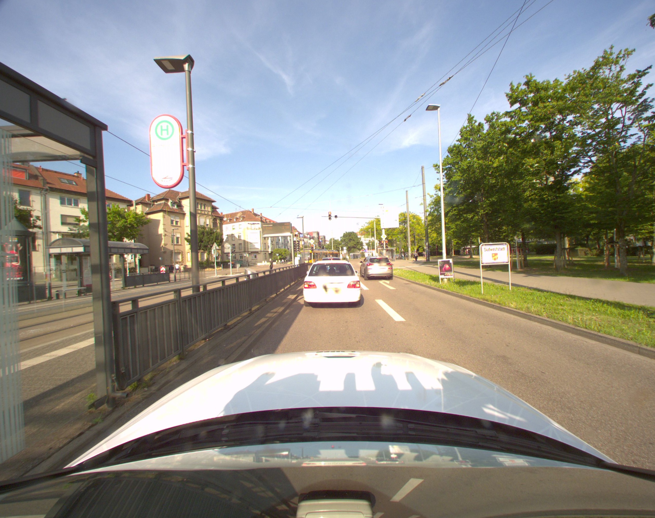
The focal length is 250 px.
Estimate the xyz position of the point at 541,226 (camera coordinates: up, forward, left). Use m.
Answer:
(1.73, 13.81, -11.79)

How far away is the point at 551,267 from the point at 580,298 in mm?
13005

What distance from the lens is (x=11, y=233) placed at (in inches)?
63.6

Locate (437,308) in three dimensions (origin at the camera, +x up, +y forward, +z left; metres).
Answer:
(-1.46, 7.16, -3.09)

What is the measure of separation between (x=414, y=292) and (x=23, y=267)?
10.5m

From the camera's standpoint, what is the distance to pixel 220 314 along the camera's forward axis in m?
4.64

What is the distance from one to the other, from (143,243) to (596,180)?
63.9 m

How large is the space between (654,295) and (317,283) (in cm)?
894

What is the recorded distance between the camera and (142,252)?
15.7m

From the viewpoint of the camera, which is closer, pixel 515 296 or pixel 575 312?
pixel 575 312

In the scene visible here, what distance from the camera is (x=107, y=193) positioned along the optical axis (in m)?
2.27

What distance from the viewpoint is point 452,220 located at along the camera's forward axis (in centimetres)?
2349

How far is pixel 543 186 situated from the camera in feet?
44.3

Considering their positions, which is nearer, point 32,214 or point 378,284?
point 32,214

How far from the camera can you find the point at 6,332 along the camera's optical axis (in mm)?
1561

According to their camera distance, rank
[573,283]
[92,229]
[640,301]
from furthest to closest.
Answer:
[573,283], [640,301], [92,229]

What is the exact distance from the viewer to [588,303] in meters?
5.99

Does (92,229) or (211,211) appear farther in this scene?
(211,211)

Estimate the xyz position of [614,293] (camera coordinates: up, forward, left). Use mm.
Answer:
(-1013, 7063, -8138)

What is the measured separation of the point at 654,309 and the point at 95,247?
9429 mm

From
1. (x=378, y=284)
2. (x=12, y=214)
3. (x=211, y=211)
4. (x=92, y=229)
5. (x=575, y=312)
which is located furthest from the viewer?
(x=211, y=211)

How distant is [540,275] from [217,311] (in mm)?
14465

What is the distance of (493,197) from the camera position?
67.5 ft
